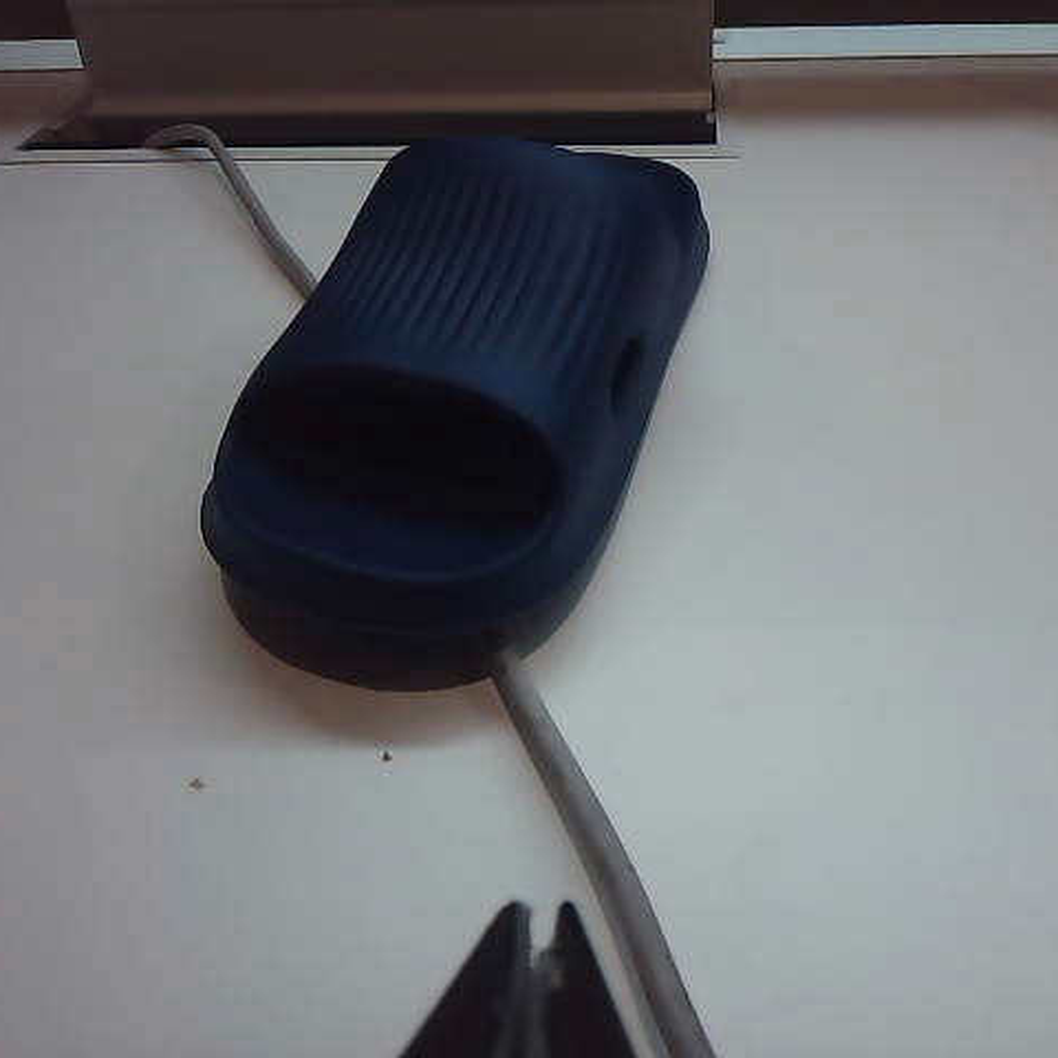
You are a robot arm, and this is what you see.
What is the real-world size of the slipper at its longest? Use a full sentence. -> The longest side of the slipper is approximately 0.159 m.
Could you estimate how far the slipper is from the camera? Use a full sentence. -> The slipper lies at roughly 0.272 m from the camera.
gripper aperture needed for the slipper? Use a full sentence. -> Edge to edge, the slipper spans 0.103 m.
